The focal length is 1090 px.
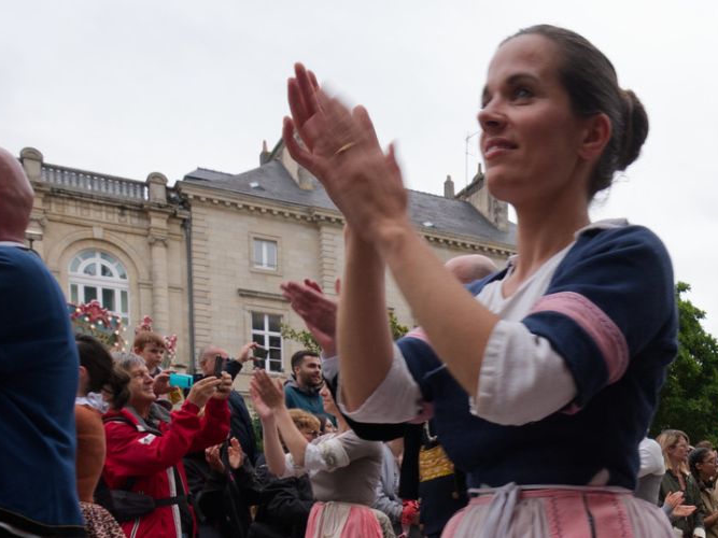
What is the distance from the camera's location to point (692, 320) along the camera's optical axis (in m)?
27.4

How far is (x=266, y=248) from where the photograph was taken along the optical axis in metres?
33.9

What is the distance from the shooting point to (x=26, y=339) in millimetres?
2786

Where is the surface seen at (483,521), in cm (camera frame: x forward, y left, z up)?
(179, -20, -41)

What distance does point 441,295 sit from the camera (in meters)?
1.59

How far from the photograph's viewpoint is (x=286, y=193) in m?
35.5

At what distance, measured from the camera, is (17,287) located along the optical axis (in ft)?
9.04

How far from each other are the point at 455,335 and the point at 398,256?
0.50ft

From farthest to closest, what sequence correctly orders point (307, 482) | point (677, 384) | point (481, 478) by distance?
point (677, 384) → point (307, 482) → point (481, 478)

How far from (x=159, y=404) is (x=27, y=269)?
5444 mm

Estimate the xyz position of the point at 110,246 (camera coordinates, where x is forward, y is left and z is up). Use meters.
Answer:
(32.02, 6.48, 0.60)

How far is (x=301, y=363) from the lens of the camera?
8.57 m

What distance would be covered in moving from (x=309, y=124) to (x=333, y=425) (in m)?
7.07

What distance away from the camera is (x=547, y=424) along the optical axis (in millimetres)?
1749

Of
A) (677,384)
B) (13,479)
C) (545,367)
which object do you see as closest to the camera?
(545,367)

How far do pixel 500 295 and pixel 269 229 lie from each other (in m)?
32.0

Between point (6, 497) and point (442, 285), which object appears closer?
point (442, 285)

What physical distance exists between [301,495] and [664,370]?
251 inches

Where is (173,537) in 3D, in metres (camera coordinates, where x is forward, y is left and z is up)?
(6.05, 0.92, -1.39)

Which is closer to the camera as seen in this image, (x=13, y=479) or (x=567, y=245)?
(x=567, y=245)

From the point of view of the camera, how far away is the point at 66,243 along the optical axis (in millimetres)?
31393

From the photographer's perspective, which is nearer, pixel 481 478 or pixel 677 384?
pixel 481 478

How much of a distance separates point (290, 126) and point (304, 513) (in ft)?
20.0
